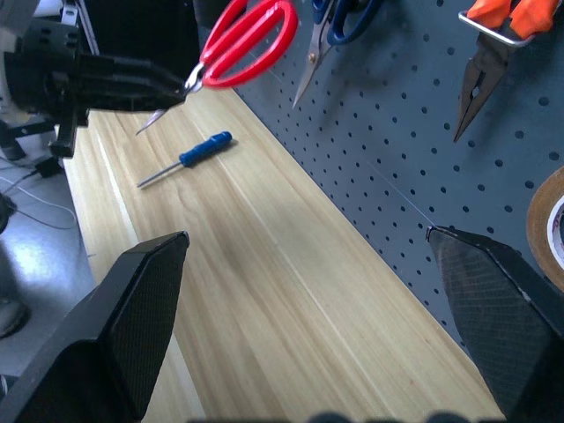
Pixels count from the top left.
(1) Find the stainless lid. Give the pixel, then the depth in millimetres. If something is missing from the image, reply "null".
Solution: null
